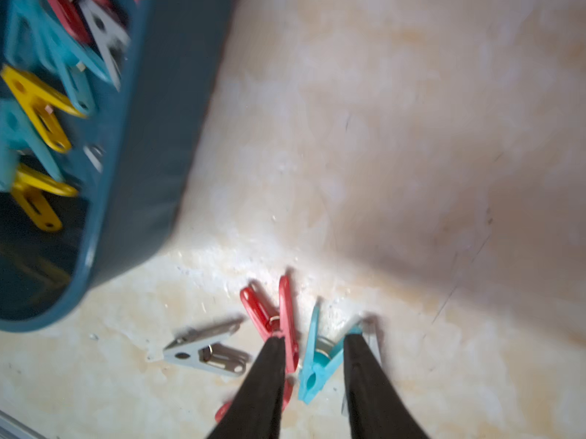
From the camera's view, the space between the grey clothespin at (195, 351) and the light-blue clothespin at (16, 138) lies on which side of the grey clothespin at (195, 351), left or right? left
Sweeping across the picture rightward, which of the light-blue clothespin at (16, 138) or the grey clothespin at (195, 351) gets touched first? the light-blue clothespin
